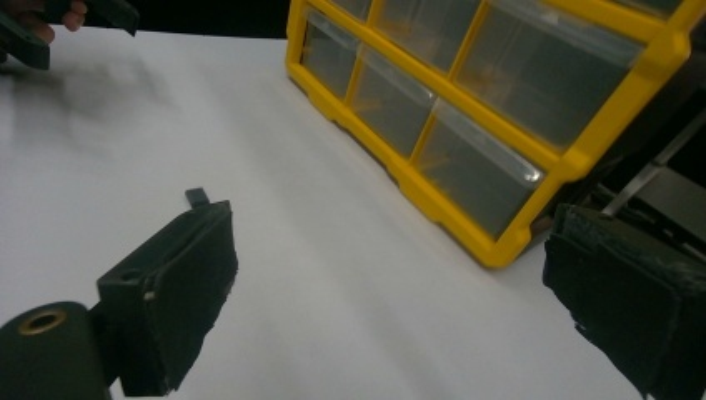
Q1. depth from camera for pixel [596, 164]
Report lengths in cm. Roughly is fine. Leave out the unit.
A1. 27

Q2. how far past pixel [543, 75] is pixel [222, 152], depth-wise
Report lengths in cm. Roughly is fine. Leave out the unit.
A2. 10

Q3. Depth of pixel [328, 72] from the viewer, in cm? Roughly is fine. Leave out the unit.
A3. 46

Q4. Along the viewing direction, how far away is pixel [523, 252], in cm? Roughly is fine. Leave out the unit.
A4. 36

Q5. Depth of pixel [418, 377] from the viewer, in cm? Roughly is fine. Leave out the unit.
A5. 24

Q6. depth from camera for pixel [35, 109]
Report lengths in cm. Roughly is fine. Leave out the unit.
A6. 34

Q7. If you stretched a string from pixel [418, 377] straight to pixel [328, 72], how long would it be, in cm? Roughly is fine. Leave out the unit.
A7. 36

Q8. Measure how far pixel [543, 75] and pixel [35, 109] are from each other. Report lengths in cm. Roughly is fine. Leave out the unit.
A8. 44

